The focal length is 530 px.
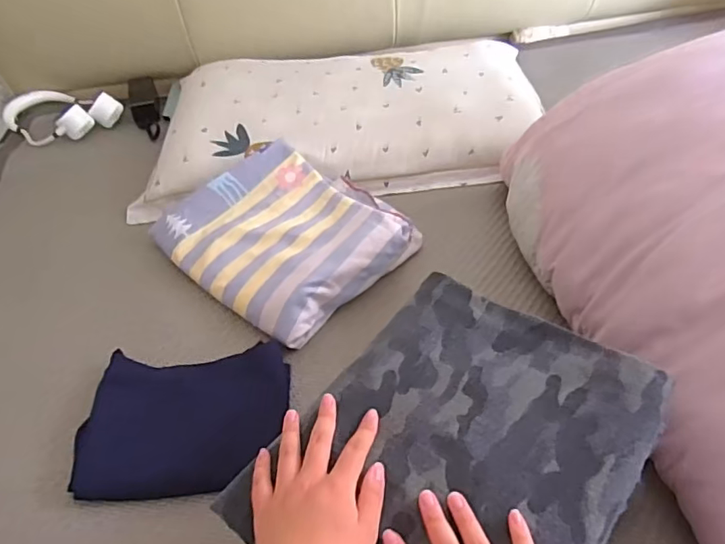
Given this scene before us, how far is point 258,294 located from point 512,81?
2.070ft

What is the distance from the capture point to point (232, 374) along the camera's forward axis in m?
0.655

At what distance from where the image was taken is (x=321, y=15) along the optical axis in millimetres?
1245

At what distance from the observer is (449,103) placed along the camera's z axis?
0.946m

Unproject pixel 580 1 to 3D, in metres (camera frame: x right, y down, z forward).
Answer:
(0.506, -0.628, 1.233)

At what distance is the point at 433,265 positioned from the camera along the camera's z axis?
31.06 inches

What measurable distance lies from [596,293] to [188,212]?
599 millimetres

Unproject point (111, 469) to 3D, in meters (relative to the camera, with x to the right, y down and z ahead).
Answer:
(-0.269, 0.211, 0.569)

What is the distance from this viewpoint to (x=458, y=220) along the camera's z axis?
0.839m

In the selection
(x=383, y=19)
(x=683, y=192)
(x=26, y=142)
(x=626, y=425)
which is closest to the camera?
(x=626, y=425)

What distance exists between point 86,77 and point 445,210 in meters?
1.305

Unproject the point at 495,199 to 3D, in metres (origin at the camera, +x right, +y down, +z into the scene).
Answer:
(0.213, -0.116, 0.853)

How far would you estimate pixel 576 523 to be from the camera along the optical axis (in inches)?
14.66

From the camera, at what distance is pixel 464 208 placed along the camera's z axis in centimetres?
85.3

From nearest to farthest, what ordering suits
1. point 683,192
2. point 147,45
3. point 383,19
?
point 683,192 → point 383,19 → point 147,45

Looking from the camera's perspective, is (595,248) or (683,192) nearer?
(683,192)

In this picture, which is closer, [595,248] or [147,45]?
[595,248]

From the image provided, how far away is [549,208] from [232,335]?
0.447 meters

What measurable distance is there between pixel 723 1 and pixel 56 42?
172.9cm

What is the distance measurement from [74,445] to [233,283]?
0.268 metres

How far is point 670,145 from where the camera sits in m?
0.565

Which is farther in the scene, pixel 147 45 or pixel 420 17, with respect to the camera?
pixel 147 45

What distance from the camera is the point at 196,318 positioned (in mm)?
748
